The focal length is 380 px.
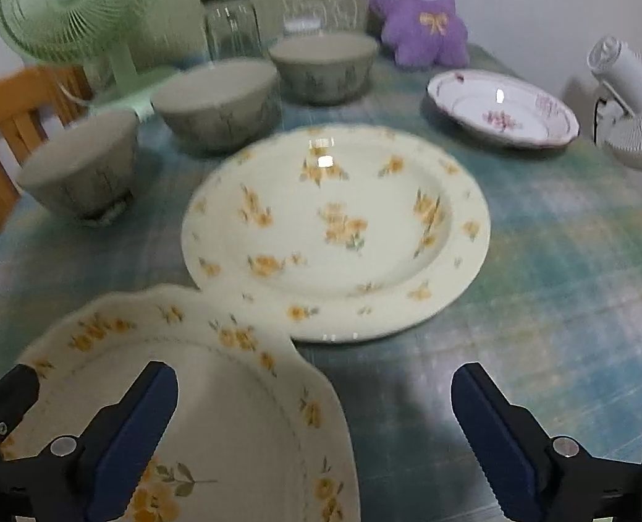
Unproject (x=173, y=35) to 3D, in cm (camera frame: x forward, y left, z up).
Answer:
(53.3, 25.0, 38.5)

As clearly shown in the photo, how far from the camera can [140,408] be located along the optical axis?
84mm

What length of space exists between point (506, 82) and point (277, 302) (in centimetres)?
40.4

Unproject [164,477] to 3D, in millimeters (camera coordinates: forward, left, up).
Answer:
(159, 79, -109)

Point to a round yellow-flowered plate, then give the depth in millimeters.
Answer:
(335, 235), 265 millimeters

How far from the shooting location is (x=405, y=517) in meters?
0.149

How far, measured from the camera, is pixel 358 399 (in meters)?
0.193

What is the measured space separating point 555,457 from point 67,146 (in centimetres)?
41.3

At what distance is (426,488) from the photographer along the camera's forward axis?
158 mm

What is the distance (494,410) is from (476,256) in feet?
0.456

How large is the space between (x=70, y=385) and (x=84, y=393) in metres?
0.011

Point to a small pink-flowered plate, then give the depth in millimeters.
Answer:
(502, 112), 384 millimeters

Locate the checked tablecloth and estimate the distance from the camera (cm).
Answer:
[595, 303], 21.7 cm

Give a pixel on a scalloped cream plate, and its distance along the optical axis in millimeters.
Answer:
(224, 427), 174 millimeters

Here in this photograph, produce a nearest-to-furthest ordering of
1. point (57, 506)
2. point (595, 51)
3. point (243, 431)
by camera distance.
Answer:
1. point (57, 506)
2. point (243, 431)
3. point (595, 51)

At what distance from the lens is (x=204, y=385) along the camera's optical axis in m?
0.187

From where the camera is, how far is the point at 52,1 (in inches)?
10.30

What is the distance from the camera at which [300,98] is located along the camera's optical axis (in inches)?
17.14

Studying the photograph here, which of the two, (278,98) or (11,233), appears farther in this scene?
(278,98)

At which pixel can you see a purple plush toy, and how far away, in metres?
(419, 13), 0.445 metres

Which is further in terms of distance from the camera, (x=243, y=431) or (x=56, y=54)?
(x=56, y=54)

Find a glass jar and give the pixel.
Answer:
(230, 25)

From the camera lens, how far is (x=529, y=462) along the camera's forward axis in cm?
6.5
